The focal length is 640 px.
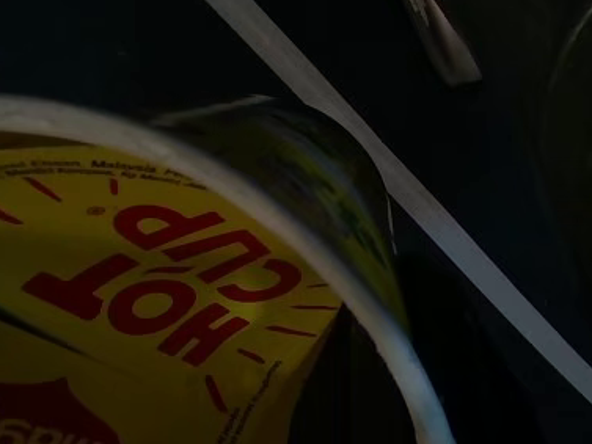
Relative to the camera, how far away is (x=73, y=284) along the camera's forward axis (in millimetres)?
99

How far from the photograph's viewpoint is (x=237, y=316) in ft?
0.402

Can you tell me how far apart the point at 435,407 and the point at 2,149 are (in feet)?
0.154

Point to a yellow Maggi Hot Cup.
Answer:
(90,360)

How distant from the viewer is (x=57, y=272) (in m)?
0.096

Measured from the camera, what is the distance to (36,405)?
0.330 ft

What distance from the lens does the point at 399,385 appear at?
5.9 cm

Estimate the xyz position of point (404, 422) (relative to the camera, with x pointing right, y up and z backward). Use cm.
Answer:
(1.1, -2.0, -6.3)

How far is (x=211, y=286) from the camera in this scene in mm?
117

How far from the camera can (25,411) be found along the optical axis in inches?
3.91

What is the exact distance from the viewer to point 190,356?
12.0cm

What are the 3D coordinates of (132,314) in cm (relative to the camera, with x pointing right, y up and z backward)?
(-2.7, -1.5, -10.9)
